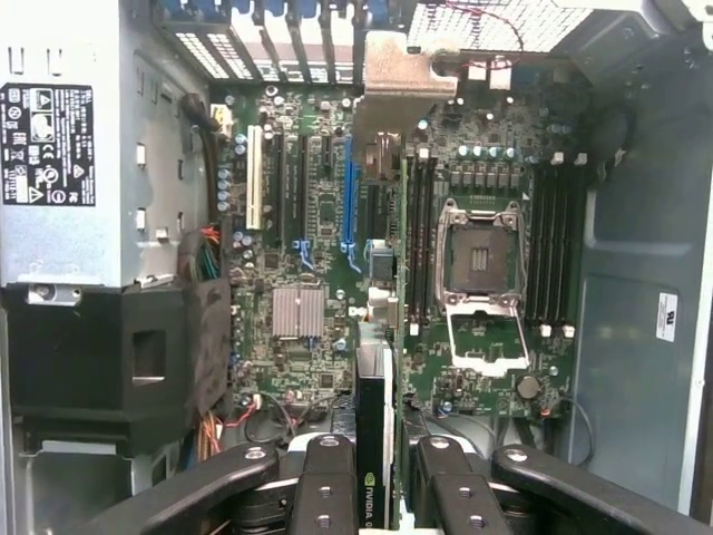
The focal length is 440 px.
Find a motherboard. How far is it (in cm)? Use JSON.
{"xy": [494, 181], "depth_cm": 37.9}
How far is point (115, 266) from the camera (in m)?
0.240
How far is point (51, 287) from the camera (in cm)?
24.0
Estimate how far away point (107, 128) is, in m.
0.235
